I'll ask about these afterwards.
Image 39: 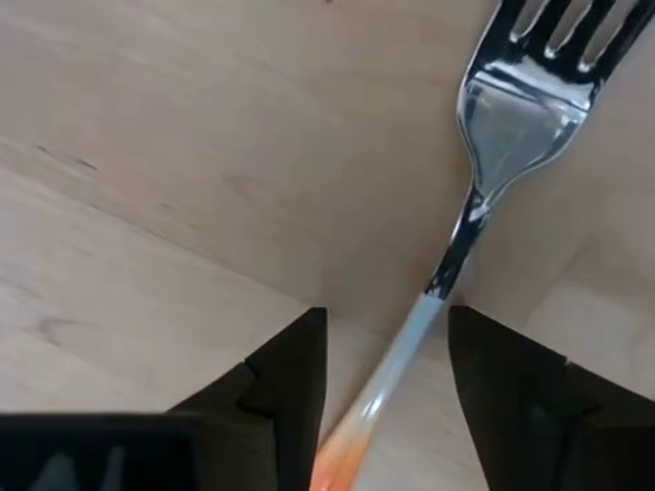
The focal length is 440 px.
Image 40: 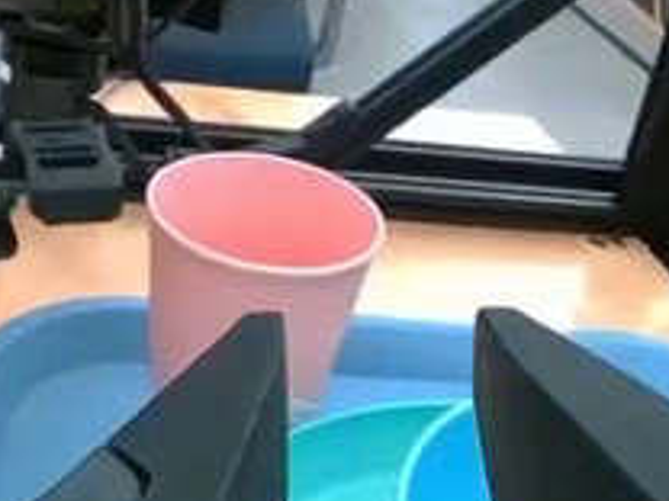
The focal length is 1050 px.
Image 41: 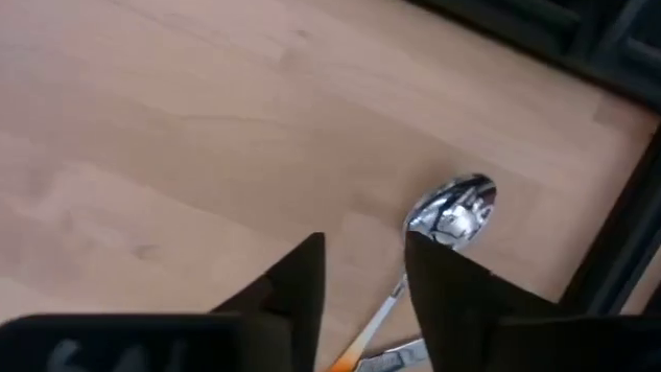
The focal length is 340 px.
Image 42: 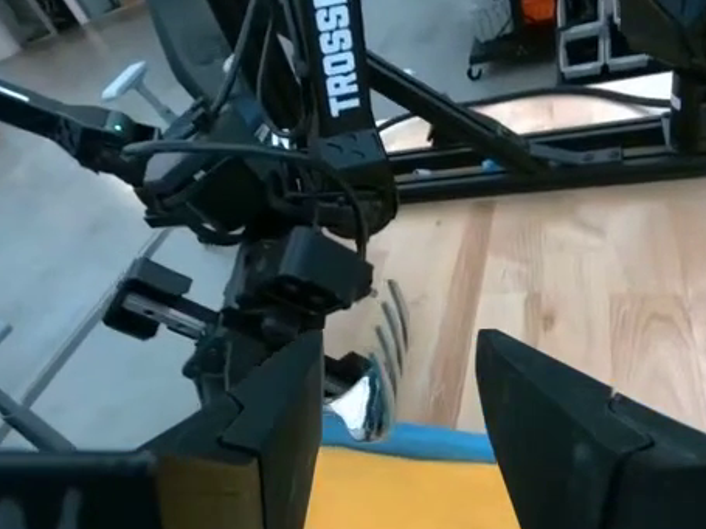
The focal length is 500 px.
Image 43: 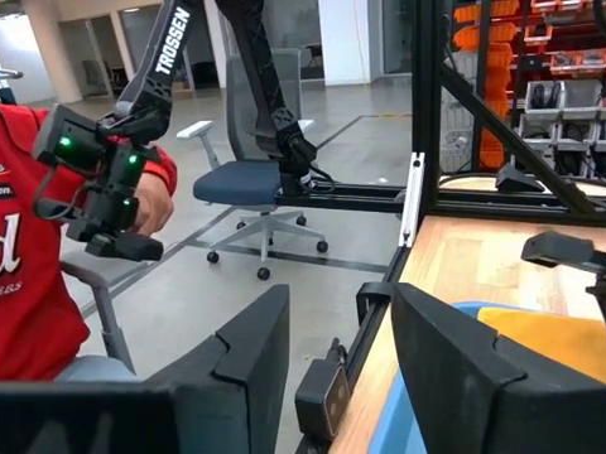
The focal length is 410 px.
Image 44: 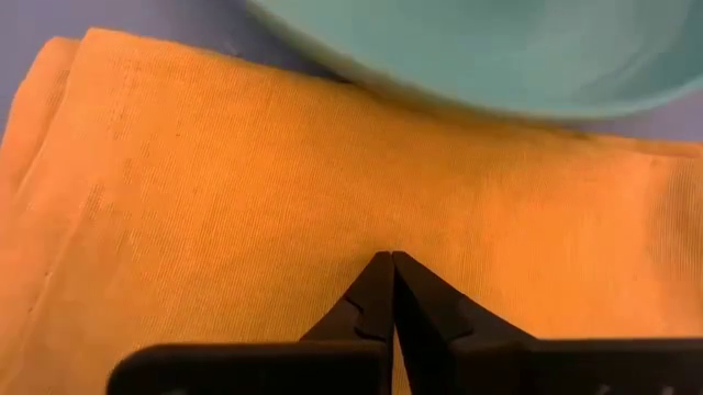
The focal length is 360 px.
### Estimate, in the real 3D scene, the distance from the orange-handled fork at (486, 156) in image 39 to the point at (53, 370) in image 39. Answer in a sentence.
The distance is about 139 mm.

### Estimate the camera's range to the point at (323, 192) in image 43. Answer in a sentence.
That's 761 mm.

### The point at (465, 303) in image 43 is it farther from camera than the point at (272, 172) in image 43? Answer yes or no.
No.

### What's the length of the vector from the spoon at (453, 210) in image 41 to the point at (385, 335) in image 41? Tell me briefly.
Roughly 99 mm.

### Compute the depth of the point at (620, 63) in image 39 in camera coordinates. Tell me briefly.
81 mm from the camera.

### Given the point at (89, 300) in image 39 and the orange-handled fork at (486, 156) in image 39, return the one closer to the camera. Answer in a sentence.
That would be the orange-handled fork at (486, 156) in image 39.

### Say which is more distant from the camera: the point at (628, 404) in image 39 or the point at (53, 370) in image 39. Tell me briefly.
Looks like the point at (53, 370) in image 39.

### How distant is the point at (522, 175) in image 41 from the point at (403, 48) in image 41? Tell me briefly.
Around 105 mm, point to point.

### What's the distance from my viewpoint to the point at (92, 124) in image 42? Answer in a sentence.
It's about 557 mm away.

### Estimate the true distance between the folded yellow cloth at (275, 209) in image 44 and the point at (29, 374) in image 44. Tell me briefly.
approx 72 mm

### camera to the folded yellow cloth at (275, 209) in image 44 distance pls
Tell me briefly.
107 mm, roughly.

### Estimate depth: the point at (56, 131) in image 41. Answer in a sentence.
It's 207 mm away.

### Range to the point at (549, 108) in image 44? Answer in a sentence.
It's 106 mm away.

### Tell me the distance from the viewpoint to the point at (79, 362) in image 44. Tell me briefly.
Maybe 89 mm.

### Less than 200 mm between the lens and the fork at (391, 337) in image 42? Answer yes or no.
No.

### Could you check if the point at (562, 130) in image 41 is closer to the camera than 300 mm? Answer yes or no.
Yes.

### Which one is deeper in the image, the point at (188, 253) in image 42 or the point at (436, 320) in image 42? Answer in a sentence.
The more distant is the point at (188, 253) in image 42.

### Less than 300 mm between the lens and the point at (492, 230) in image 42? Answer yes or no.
No.

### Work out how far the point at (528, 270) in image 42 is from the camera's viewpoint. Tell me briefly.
401 mm or so.

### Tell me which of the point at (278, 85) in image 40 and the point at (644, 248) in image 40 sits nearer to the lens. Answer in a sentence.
The point at (644, 248) in image 40 is nearer.

